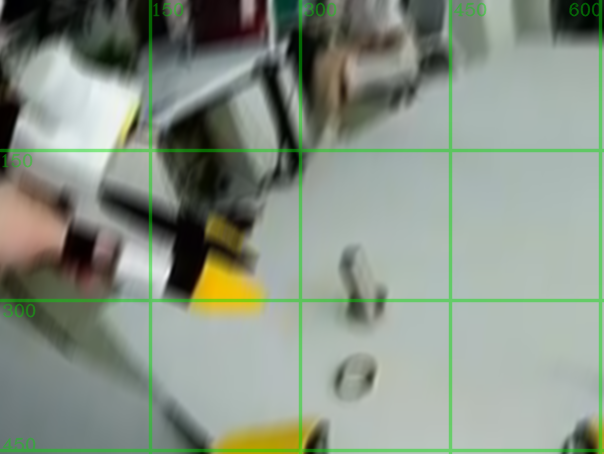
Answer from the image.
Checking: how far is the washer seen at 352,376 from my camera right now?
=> Approx. 37 centimetres
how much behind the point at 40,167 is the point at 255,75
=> Approx. 50 centimetres
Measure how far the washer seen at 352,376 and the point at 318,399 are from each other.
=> Approx. 3 centimetres
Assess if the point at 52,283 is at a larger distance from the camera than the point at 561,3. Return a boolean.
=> False
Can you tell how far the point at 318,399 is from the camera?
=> Approx. 36 centimetres
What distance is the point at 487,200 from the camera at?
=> Approx. 53 centimetres
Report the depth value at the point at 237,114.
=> Approx. 233 centimetres
